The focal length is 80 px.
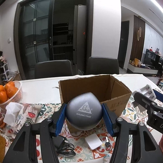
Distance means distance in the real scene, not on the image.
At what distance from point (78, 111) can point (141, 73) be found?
10.115ft

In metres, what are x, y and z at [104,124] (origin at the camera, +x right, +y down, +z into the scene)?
(0.097, 0.179, 0.276)

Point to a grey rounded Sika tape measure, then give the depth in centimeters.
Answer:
(84, 110), 9.4 centimeters

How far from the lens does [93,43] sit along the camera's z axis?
1259 millimetres

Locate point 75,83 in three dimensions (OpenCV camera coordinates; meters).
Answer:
(-0.024, 0.007, 0.302)

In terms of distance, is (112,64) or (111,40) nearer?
(112,64)

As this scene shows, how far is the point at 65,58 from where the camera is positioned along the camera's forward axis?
319.3 cm

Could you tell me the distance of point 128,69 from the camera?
2.450 m

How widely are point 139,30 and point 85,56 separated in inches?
90.80

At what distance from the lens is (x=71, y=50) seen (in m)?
3.039

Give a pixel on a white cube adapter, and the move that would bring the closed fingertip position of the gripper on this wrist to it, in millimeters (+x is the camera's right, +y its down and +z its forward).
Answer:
(93, 141), offset (35, 159, 71)

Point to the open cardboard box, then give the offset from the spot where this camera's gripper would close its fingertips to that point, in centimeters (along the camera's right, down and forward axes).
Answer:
(110, 85), offset (13.2, -2.3, 21.8)

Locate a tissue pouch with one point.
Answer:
[18,115]

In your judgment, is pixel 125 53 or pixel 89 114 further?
pixel 125 53

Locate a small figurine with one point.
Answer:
(105, 158)

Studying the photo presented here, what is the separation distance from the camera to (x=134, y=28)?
5.618ft

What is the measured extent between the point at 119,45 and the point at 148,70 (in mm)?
2064

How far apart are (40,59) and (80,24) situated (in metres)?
1.062

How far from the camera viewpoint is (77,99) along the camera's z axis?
10.6 cm

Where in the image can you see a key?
(107, 144)

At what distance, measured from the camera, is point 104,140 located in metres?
0.215

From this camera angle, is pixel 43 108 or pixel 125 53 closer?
pixel 43 108

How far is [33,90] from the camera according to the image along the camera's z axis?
0.461 meters
